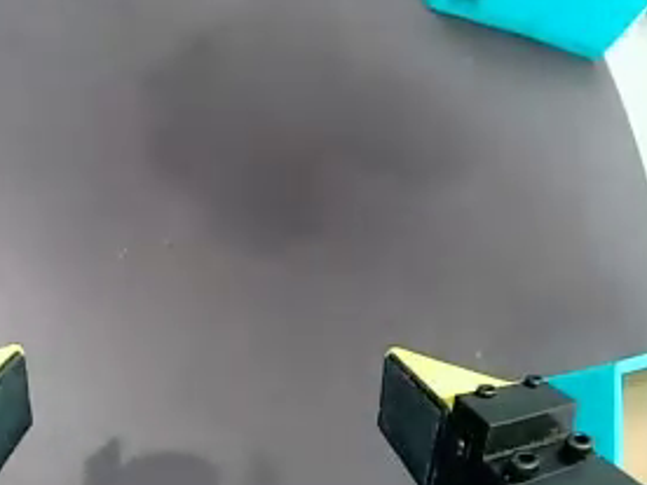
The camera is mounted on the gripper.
How far would I have to move to get from the point at (x=432, y=80) to the point at (x=390, y=284) in a straight line in cm? Answer in JSON. Answer: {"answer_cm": 22.2}
How much further away from here is the point at (x=613, y=38) than the point at (x=207, y=371) in cm? Answer in JSON. Answer: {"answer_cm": 23.7}
Is the point at (x=106, y=153) at less than 21 cm from the camera? Answer in JSON. Answer: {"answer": false}
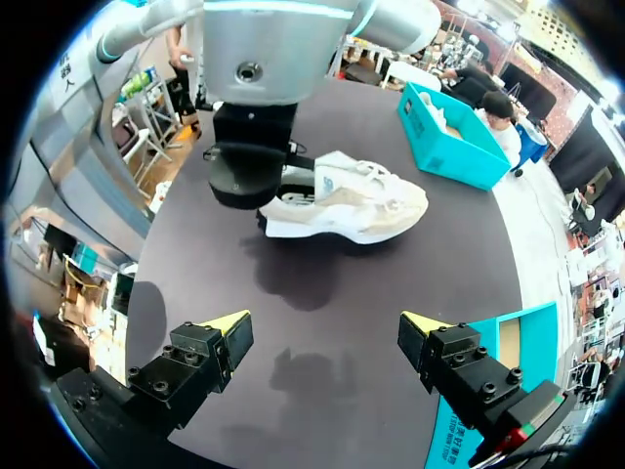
How far would I have to move to get from the point at (x=395, y=361) to the point at (x=453, y=154) in a straight line in cm? Answer in JSON. Answer: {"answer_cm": 49.9}
How much further away from here is the point at (x=417, y=173) than the point at (x=395, y=361) in cm? Answer in JSON. Answer: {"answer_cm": 20.0}
Is the point at (x=270, y=298) at less than 10 cm from the camera? Answer in JSON. Answer: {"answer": false}
